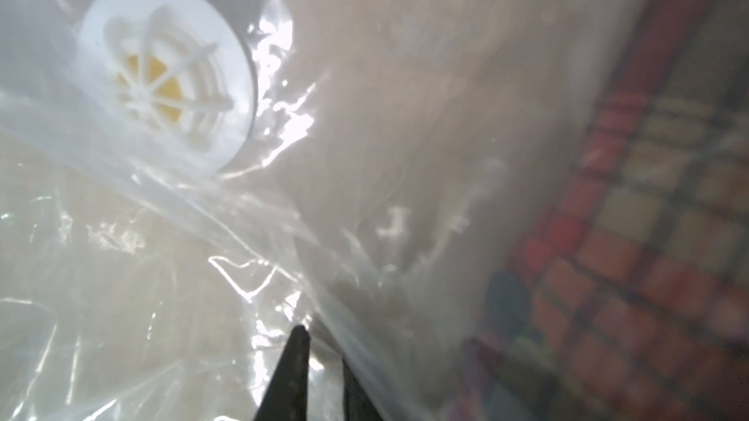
Left or right of the claw is the small round white valve @ (163, 42)?
left
How far is the small round white valve @ (163, 42) beyond where the jaws currently end, along the gripper axis?
2.6cm
Vertically, in the tool's frame, how far is it from the tool tip's line to the small round white valve @ (163, 42)?
7.4cm up
